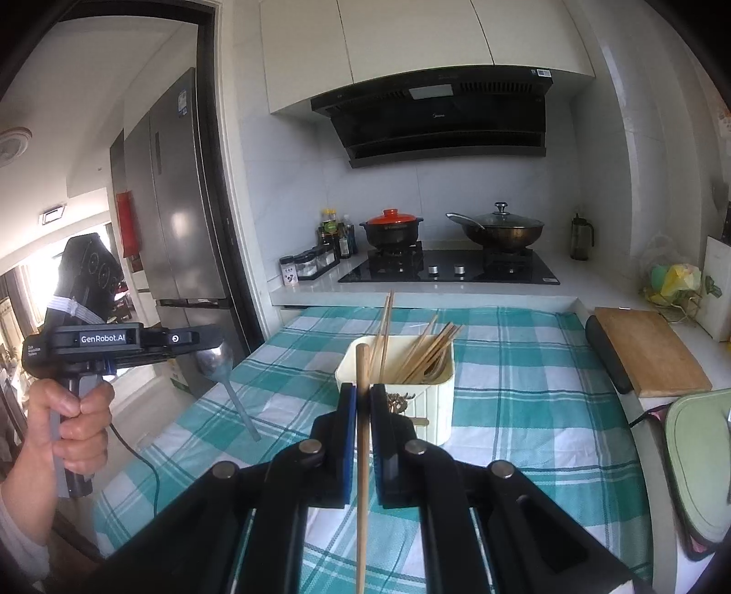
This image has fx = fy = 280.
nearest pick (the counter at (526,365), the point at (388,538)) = point at (388,538)
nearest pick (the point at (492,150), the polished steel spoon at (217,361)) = polished steel spoon at (217,361)
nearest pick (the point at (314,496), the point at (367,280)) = point at (314,496)
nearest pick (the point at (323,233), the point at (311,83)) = point at (311,83)
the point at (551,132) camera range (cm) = 81.2
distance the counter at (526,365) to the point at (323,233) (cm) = 104.2
